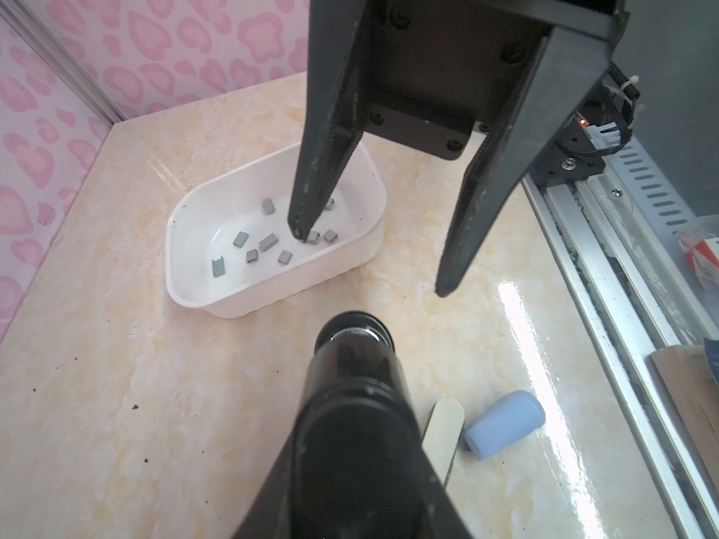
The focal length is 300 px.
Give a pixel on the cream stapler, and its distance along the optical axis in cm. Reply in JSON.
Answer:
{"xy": [446, 424], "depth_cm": 22.7}

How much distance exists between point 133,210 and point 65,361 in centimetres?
22.6

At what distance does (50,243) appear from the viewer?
50.6 centimetres

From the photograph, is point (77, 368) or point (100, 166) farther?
point (100, 166)

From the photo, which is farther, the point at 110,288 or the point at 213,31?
the point at 213,31

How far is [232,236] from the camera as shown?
402 millimetres

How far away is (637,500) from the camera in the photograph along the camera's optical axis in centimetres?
21.9

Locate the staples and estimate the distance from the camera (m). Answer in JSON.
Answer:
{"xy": [267, 241], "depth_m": 0.380}

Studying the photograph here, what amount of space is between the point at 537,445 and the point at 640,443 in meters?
0.073

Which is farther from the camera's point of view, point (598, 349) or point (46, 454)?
point (46, 454)

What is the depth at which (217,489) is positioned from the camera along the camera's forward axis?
26.8 centimetres

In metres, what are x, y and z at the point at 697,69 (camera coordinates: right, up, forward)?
(0.416, 0.230, 0.385)

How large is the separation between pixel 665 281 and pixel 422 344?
22.3cm

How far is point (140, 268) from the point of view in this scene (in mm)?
414

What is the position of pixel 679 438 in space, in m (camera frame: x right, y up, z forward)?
(0.236, -0.116, 0.230)

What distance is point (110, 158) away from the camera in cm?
56.3

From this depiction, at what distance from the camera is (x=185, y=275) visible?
33.2 cm

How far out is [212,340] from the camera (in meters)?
0.338

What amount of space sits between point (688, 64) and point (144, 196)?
782mm
